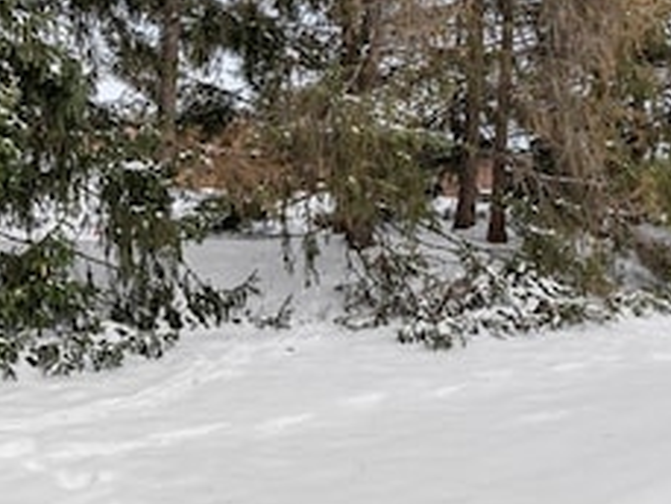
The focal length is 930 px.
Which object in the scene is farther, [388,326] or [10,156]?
[388,326]

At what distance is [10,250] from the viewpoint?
24.7 ft

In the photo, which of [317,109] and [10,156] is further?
[317,109]

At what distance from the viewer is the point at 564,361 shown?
8.31 meters

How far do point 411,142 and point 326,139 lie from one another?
790 millimetres

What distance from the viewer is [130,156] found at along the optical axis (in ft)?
25.5

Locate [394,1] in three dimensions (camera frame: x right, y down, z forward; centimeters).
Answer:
(57, -235, 865)

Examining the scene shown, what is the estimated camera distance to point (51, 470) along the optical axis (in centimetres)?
543

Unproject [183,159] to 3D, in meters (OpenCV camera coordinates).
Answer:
(-1.29, -0.82, 8.37)

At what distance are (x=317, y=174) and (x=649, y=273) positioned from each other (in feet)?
14.9

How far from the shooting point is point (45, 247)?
7.14m

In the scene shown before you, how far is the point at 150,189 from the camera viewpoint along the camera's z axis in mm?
7725

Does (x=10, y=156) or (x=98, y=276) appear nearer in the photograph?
(x=10, y=156)

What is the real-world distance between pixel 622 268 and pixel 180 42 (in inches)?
215

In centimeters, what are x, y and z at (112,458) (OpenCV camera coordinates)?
(-124, 117, 563)

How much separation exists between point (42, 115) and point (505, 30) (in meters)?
4.59

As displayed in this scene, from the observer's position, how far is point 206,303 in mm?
8591

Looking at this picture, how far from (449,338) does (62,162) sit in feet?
11.9

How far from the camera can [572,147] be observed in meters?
9.19

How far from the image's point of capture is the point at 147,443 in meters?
5.91

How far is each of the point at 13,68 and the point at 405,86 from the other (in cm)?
338
